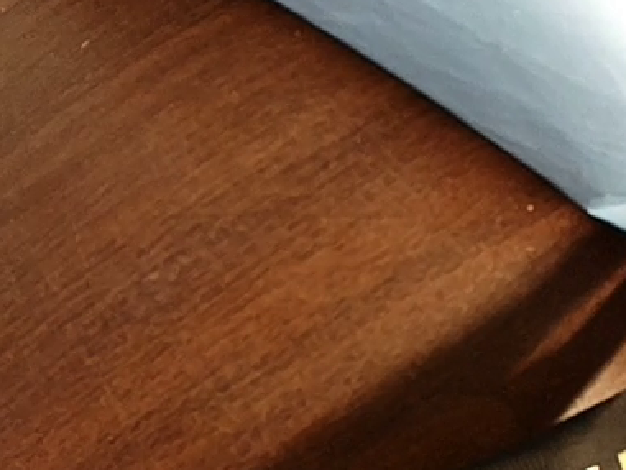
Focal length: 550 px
Question: Could you work out the distance between point x=171, y=372 and the paper located at x=510, y=41? Round it.
Answer: 8 cm

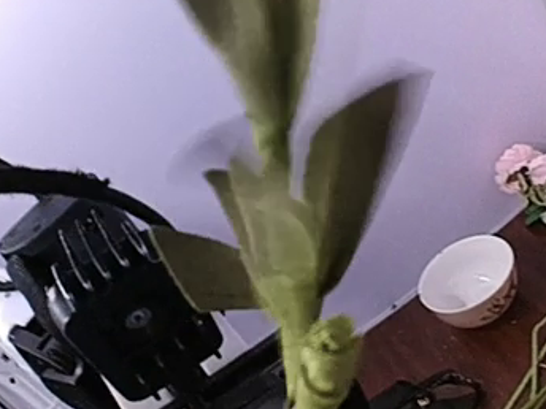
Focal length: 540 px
Question: Could you work out the distance between point x=89, y=2 and the white bowl located at x=467, y=282? Round it.
Answer: 56 cm

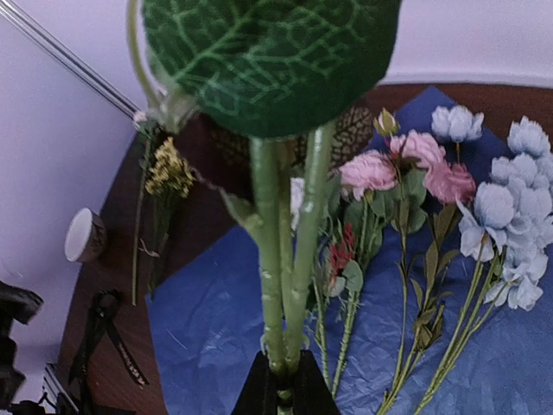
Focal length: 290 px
Question: Could you work out the distance between point x=452, y=38 and point x=530, y=214? Round it.
Answer: 27 cm

